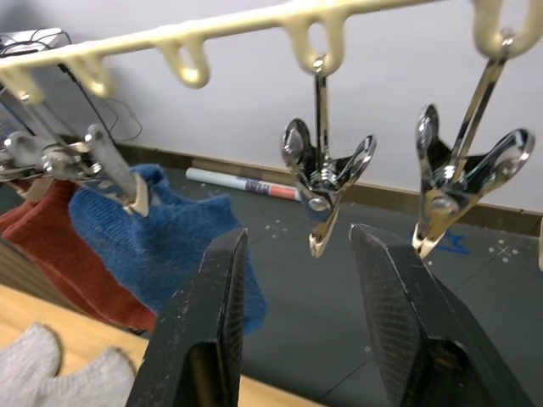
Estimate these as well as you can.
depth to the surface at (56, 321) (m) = 0.334
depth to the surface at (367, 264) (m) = 0.091
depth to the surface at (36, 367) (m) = 0.303
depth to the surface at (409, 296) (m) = 0.065
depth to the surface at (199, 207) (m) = 0.188
